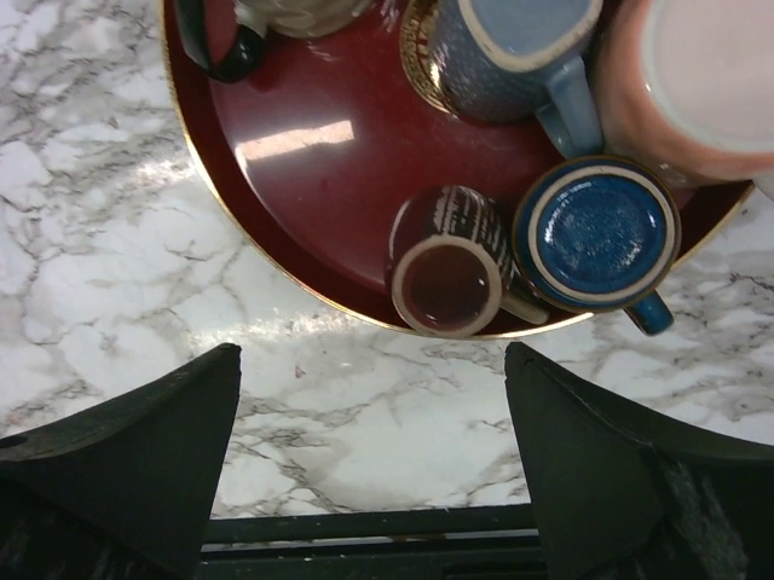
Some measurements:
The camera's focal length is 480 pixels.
<question>Robot, is the cream mug at pixel column 683, row 75 under 20 centimeters from your finger tips? Answer yes or no.</question>
<answer>Yes</answer>
<question>If you want to line up with the plate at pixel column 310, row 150, is it a left or a right move?</question>
<answer>Left</answer>
<question>What forward advance puts the fingertips level with the plate? (in cm)</question>
<answer>15 centimeters</answer>
